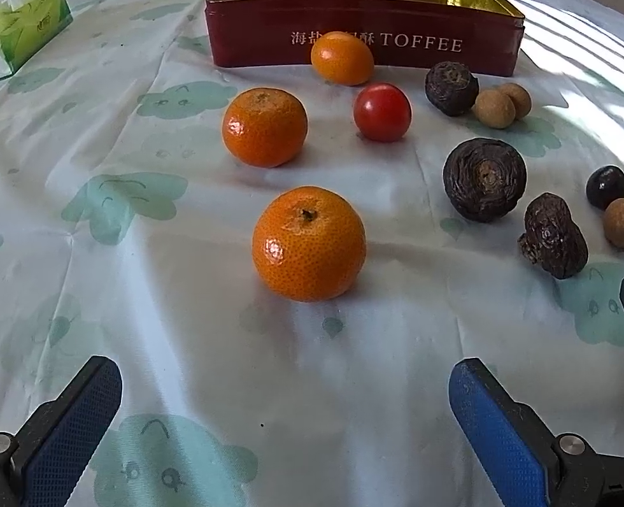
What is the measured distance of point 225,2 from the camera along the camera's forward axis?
0.698 feet

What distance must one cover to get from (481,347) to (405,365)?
31 mm

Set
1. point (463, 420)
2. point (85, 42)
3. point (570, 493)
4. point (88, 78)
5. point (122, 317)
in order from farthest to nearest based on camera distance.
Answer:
point (85, 42)
point (88, 78)
point (122, 317)
point (463, 420)
point (570, 493)

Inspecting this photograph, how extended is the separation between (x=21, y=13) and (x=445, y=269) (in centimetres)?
47.7

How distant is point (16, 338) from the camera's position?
0.430 feet

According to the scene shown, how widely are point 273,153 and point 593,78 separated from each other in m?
0.326

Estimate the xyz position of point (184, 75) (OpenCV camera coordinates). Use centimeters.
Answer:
(-8.9, -12.6, 24.6)

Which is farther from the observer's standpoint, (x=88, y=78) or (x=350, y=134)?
(x=88, y=78)

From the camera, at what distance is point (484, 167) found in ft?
0.519

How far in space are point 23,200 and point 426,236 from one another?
21.4 cm

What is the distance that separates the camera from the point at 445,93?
20.8 cm

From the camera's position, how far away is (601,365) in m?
0.126

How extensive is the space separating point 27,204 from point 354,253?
180 millimetres

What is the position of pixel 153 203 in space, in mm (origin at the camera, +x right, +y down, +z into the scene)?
(-74, -23, 172)

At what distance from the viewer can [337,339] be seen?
136 mm

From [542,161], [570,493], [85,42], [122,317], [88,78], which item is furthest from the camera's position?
[85,42]

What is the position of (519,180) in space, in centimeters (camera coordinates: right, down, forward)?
(9.1, -3.1, 15.2)

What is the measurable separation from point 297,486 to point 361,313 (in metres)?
0.066

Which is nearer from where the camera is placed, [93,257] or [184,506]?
[184,506]

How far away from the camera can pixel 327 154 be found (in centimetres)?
19.4

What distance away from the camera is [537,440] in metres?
0.067

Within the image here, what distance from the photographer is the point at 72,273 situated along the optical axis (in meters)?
0.151

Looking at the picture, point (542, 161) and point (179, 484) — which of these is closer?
point (179, 484)
